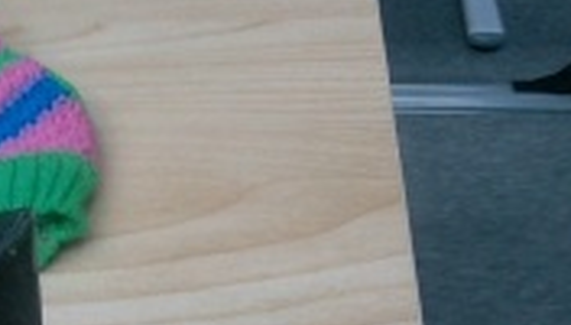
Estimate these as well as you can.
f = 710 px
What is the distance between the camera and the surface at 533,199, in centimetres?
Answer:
106.0
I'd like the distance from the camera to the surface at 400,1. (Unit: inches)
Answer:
61.6
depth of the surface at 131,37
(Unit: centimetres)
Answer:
26.9
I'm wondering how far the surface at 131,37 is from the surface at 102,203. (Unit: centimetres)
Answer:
9.6
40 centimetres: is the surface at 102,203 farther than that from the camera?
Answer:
Nope.
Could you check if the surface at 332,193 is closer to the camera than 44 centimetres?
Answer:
Yep.
